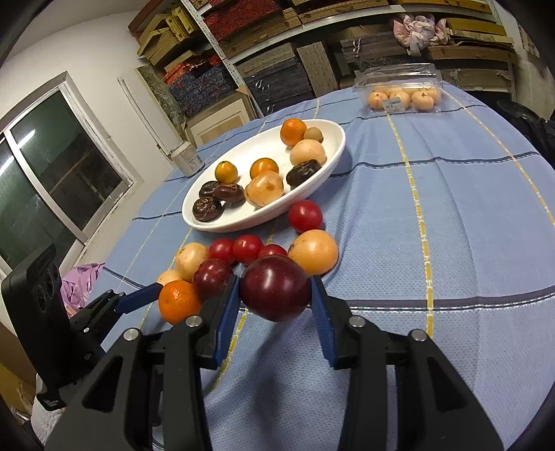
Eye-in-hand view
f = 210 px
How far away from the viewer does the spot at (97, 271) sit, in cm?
67.2 centimetres.
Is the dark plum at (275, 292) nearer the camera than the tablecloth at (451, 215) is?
Yes.
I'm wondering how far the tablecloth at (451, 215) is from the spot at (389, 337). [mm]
140 millimetres.
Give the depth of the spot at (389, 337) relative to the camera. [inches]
2.6 inches.
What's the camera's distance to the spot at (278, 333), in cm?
14.9 centimetres.
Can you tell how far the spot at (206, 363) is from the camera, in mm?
61 millimetres.
